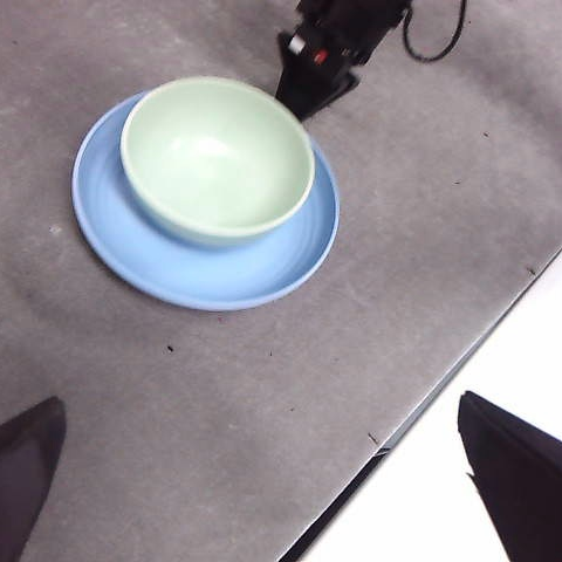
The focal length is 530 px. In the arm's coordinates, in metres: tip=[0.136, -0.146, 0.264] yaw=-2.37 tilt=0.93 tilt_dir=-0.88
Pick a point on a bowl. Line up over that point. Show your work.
Bowl: pixel (217, 156)
Going straight down, the gripper lands at: (224, 543)
Offset right in the picture ≈ -0.018 m
Offset up in the picture ≈ 0.290 m
Picture right, in the arm's axes = (cos(yaw), sin(yaw)) = (cos(-2.37), sin(-2.37)) = (-0.717, -0.697)
Picture up, in the arm's axes = (-sin(yaw), cos(yaw)) = (0.697, -0.717)
Move = offset right × picture right + offset up × picture up = -0.018 × (-0.717, -0.697) + 0.290 × (0.697, -0.717) = (0.215, -0.195) m
Goal = tip + move = (0.136, -0.146) + (0.215, -0.195) = (0.351, -0.341) m
Length of the move = √(0.215² + (-0.195)²) = 0.290 m
Lined up to begin with (within 0.02 m)? 0.290 ≥ 0.02, so no
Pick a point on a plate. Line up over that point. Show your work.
Plate: pixel (198, 274)
Going straight down, the gripper lands at: (224, 543)
Offset right in the picture ≈ -0.027 m
Offset up in the picture ≈ 0.181 m
Picture right, in the arm's axes = (cos(yaw), sin(yaw)) = (cos(-2.37), sin(-2.37)) = (-0.717, -0.697)
Picture up, in the arm's axes = (-sin(yaw), cos(yaw)) = (0.697, -0.717)
Move = offset right × picture right + offset up × picture up = -0.027 × (-0.717, -0.697) + 0.181 × (0.697, -0.717) = (0.146, -0.111) m
Goal = tip + move = (0.136, -0.146) + (0.146, -0.111) = (0.282, -0.257) m
Length of the move = √(0.146² + (-0.111)²) = 0.183 m
Lined up to begin with (within 0.02 m)? 0.183 ≥ 0.02, so no
